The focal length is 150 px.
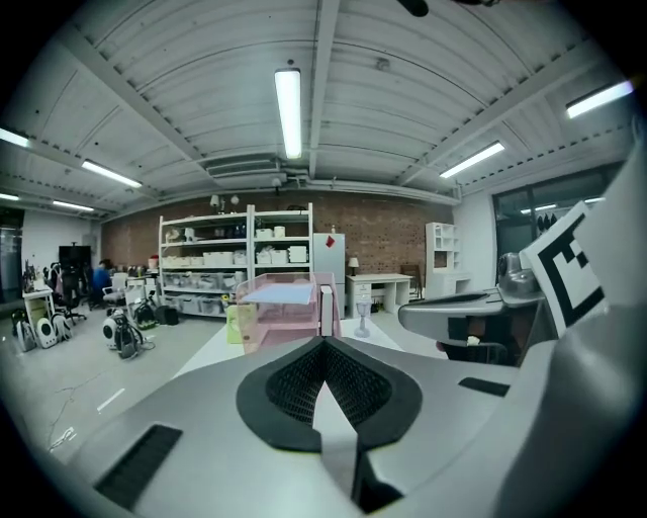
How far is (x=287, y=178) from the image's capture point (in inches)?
102.26

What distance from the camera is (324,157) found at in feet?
7.909

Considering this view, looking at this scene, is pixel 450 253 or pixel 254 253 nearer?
pixel 254 253

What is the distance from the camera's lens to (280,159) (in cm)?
194.4

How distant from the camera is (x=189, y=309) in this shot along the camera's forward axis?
2.193 meters

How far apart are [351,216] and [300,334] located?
2.994m

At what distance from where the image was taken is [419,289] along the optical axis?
321.7 cm

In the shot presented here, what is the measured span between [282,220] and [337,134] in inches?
67.22

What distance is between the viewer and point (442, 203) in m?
3.322

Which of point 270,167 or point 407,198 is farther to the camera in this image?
point 407,198

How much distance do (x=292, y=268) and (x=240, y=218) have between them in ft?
4.287

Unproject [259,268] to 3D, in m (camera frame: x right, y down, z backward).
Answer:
(-1.189, 0.146, -2.798)

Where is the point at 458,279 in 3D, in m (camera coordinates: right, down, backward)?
(3.030, 0.417, -2.713)

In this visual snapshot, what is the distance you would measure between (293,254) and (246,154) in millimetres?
1881

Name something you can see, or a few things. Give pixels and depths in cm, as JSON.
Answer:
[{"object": "organizer", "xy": [278, 314], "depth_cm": 41.5}]

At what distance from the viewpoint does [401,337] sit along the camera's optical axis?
1.923 metres

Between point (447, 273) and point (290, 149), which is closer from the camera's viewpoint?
point (290, 149)

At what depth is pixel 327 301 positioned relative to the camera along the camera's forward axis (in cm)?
57.4
